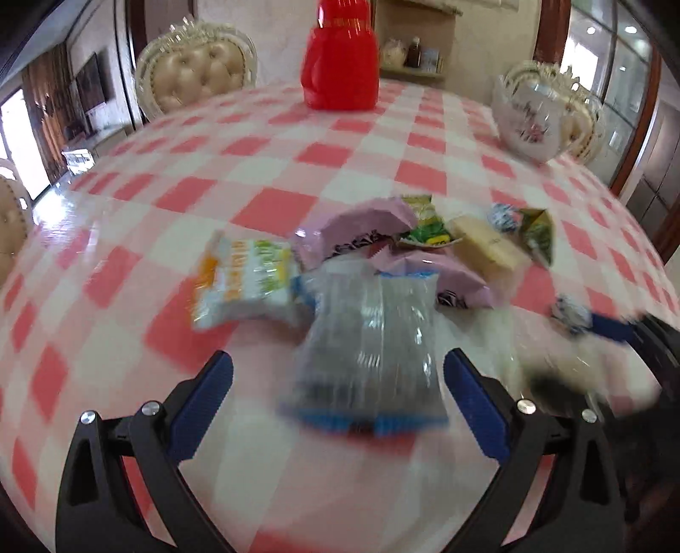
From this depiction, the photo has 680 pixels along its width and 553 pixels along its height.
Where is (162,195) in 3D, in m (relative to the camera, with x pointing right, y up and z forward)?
(-0.189, 0.091, 0.226)

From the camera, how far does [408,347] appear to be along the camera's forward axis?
0.103 m

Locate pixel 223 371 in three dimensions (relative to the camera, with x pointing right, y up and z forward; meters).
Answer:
(-0.049, -0.039, 0.099)

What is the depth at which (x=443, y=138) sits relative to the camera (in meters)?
0.340

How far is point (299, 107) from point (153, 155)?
27.2 cm

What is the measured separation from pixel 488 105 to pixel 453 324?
1344 millimetres

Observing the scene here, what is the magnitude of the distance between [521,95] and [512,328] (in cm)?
41.0

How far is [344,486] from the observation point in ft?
0.303

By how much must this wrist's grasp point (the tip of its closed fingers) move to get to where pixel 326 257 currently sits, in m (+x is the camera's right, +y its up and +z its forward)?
(-0.008, 0.049, 0.040)

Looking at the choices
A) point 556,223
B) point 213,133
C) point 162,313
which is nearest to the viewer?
point 162,313

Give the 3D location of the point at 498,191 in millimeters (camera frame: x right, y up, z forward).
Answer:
(187, 103, 254)

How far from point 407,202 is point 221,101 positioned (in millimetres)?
598

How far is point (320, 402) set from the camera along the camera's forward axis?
0.100 metres

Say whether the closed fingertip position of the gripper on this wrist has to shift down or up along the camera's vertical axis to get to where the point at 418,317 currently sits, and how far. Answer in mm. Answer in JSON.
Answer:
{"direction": "up", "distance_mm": 18}

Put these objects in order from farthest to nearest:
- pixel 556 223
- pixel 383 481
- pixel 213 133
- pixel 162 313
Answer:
pixel 213 133 → pixel 556 223 → pixel 162 313 → pixel 383 481

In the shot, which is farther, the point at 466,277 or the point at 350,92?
the point at 350,92

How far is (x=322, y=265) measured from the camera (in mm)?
170

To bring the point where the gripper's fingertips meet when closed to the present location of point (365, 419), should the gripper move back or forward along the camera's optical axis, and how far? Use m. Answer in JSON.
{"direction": "back", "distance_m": 0.031}

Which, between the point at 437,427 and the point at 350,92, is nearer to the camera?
the point at 437,427

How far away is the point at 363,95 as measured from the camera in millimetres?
370

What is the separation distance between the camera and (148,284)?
15.5 centimetres

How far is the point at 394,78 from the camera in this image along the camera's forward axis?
0.872m

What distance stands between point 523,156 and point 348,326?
0.455 meters

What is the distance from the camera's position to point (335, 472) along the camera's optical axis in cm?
9.7

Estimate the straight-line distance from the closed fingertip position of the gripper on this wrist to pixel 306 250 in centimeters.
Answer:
6.6

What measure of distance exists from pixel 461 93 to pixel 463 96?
0.018 m
